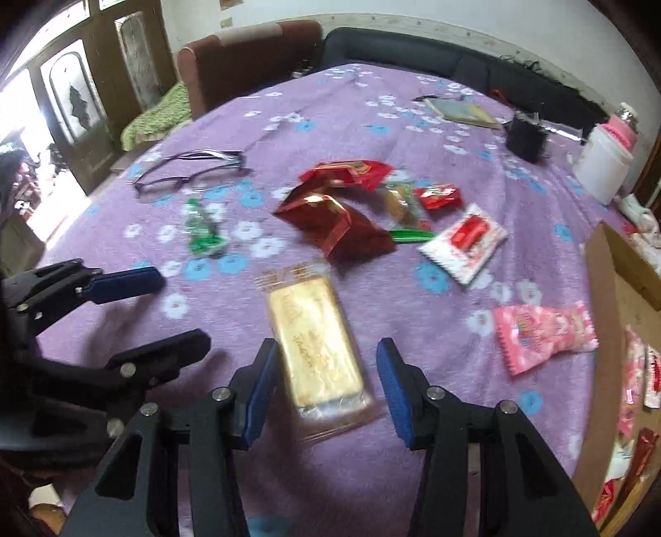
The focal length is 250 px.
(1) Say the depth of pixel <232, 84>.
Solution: The camera is 94.8 cm from pixel <232, 84>.
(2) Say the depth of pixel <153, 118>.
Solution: The camera is 138.7 cm from pixel <153, 118>.
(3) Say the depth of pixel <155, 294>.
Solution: The camera is 14.7 cm from pixel <155, 294>.
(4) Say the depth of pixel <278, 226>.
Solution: The camera is 17.4 cm from pixel <278, 226>.
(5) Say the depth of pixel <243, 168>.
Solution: The camera is 21.7 cm from pixel <243, 168>.
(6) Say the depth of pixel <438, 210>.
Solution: The camera is 17.9 cm from pixel <438, 210>.
